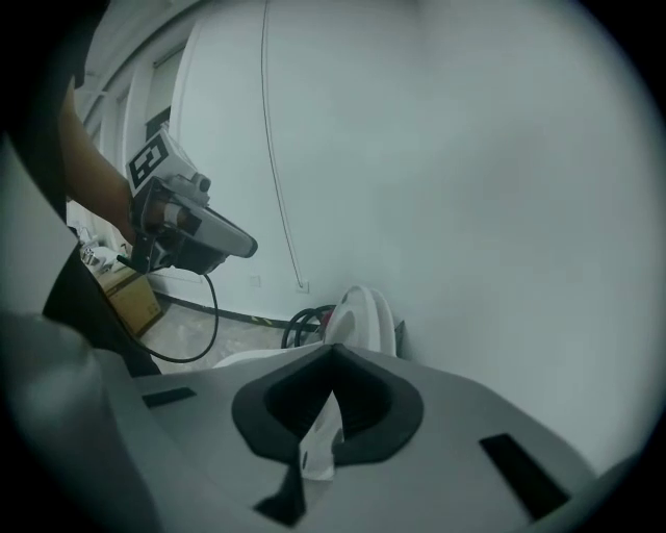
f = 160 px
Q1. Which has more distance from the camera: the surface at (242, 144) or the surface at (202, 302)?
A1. surface at (202, 302)

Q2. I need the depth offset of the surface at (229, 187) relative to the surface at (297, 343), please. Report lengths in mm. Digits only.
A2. -231

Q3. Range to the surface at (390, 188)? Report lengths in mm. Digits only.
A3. 722

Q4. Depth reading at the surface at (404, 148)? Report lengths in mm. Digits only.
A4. 631

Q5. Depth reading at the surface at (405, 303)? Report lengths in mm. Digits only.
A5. 797

